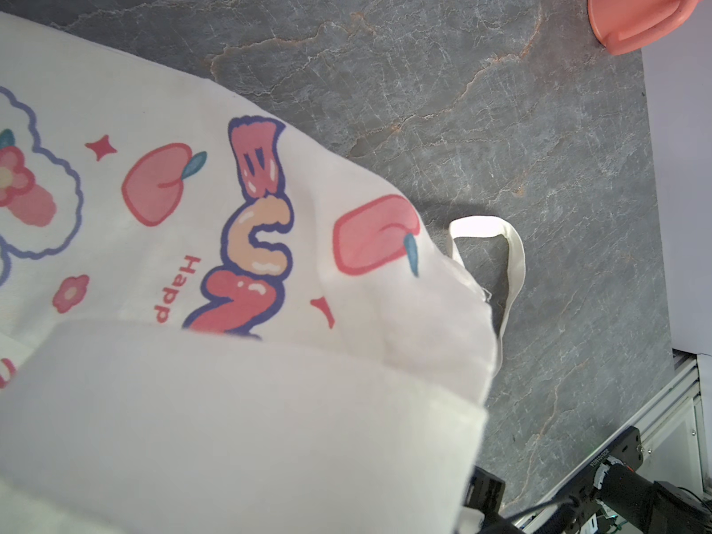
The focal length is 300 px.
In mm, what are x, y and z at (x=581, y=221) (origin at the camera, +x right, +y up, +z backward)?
(331, 62, -405)

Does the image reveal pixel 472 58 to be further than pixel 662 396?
No

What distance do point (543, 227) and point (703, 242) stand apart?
0.33 metres

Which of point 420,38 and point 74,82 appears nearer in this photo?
point 74,82

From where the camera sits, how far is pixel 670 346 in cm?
49.8

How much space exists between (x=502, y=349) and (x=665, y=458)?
0.49m

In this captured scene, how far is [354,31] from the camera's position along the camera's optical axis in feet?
0.95

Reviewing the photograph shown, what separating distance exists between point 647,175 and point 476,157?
36.1 cm

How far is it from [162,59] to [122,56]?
2.4 cm

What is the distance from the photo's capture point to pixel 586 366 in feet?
1.39

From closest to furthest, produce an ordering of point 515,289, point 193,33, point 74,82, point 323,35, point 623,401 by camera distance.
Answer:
point 74,82 → point 193,33 → point 323,35 → point 515,289 → point 623,401

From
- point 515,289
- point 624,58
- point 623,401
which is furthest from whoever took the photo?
point 623,401

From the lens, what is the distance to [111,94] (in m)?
0.23

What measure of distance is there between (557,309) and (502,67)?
30.9 centimetres

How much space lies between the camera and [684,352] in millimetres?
528

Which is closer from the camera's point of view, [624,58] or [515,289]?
[515,289]

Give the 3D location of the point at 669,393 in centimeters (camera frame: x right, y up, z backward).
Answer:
(58.7, -22.3, -50.4)

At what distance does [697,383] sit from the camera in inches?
21.04

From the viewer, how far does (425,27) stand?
312 millimetres

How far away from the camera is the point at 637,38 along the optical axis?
0.35 m

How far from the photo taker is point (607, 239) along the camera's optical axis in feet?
1.40

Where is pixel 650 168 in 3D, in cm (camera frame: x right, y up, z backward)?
(49.5, 15.4, -45.2)

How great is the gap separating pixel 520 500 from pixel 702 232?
19.62 inches
